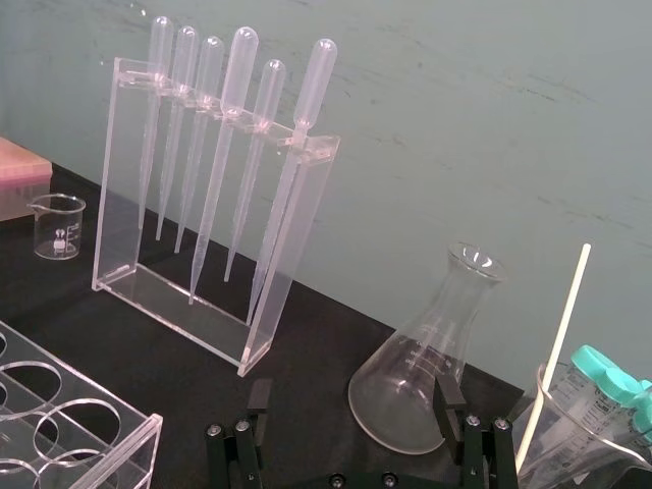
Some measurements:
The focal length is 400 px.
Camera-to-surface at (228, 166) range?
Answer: 28.1 in.
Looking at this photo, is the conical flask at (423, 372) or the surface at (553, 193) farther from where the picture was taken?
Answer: The surface at (553, 193).
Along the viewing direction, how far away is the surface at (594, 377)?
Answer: 9.3 in.
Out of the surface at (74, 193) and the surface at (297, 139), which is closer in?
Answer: The surface at (297, 139).
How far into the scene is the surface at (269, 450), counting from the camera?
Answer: 10.3 in.
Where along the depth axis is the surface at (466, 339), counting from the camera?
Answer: 10.9 in.
